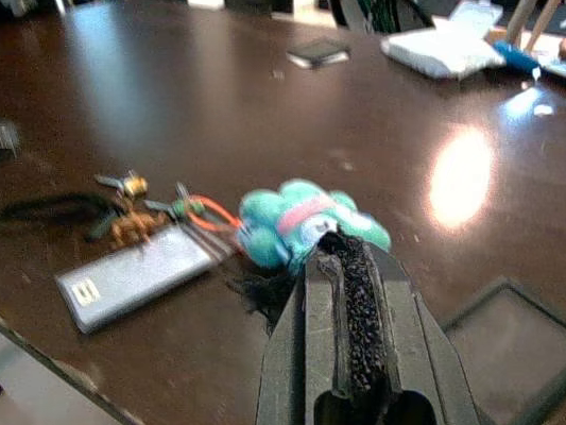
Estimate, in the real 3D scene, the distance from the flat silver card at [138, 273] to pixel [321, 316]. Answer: 22.0 centimeters
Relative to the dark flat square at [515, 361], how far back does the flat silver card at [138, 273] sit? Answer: 5.6 centimeters
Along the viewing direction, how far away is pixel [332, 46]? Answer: 64.9 centimeters
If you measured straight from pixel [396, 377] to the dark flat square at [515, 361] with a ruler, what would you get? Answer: 19.0 centimeters
